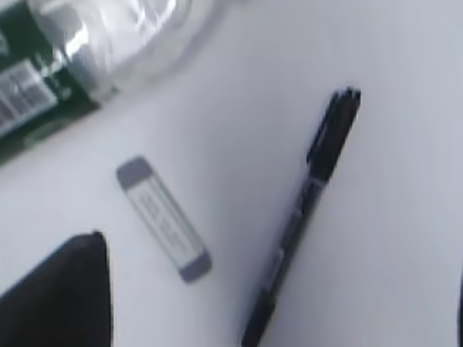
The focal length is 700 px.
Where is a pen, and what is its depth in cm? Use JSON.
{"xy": [330, 142], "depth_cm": 33.4}
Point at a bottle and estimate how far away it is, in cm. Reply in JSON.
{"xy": [108, 29], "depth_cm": 28.8}
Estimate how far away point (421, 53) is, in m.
0.344
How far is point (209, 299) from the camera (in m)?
0.341
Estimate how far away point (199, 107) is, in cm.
33.6
